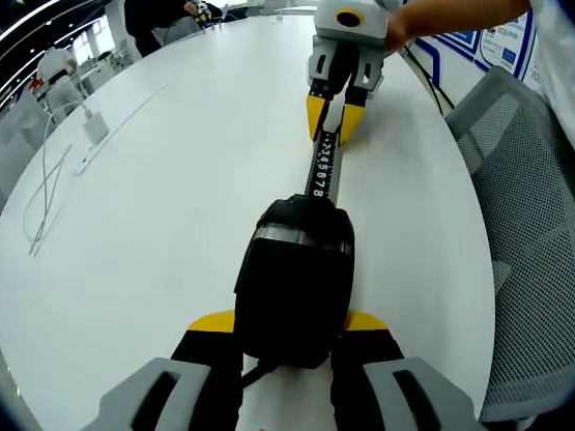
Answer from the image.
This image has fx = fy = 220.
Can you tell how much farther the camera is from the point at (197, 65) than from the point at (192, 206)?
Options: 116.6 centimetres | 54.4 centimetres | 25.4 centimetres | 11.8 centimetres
25.4 centimetres
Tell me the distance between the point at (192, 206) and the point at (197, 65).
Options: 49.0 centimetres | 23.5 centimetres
49.0 centimetres
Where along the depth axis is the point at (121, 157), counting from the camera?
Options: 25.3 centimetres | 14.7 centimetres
25.3 centimetres
